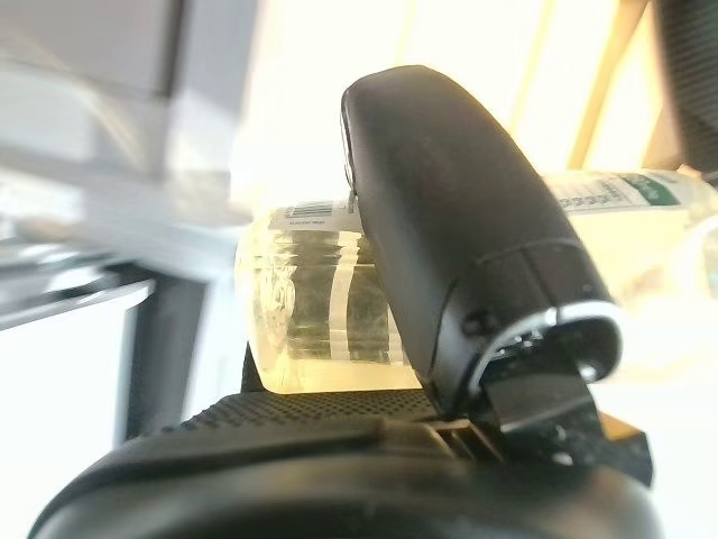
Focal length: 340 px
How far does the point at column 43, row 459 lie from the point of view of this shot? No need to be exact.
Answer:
approximately 344 millimeters
